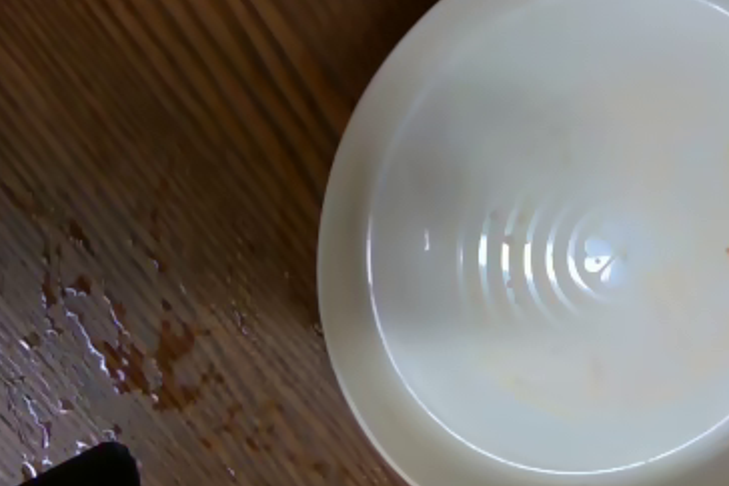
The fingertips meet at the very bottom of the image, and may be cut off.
Ignoring sideways offset, the plate at (611, 229) is ahead of the fingertips along the approach axis by 125 millimetres.
The plate at (611, 229) lies to the gripper's right.
